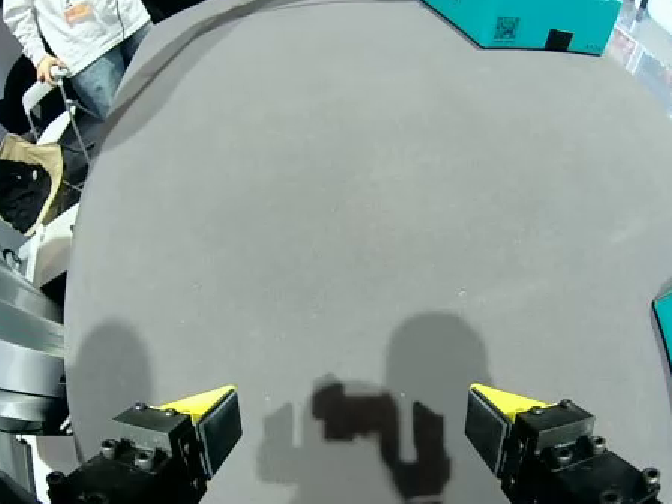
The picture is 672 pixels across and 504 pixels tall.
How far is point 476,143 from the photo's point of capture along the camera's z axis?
28.6 centimetres

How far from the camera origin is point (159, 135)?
36.7cm

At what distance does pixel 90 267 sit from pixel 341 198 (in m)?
0.301

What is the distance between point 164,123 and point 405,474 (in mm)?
488

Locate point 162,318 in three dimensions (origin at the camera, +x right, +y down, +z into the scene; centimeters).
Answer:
(-15.8, 5.7, 25.4)

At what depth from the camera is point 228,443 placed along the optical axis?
3.53 inches

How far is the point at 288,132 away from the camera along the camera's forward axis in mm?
323

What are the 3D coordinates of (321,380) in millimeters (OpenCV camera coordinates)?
(-11, 92, 216)

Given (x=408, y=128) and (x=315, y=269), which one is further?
(x=408, y=128)

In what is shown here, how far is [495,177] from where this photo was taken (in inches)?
10.47

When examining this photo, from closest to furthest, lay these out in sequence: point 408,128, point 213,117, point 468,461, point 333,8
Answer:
point 468,461
point 408,128
point 213,117
point 333,8

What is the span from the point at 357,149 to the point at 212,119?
0.200 meters

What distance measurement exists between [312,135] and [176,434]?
303mm

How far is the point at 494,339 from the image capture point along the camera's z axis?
0.684ft

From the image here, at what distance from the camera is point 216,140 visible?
13.30 inches

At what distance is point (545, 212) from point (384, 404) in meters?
0.218

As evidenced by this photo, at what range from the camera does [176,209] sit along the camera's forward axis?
303 millimetres

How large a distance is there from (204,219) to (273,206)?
0.072m

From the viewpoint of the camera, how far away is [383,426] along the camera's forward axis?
195mm

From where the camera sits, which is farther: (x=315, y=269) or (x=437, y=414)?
(x=315, y=269)

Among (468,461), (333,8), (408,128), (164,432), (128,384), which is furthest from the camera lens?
(333,8)

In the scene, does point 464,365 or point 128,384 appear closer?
point 464,365

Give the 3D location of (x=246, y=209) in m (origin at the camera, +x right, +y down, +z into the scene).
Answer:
(-0.083, -0.041, 0.288)
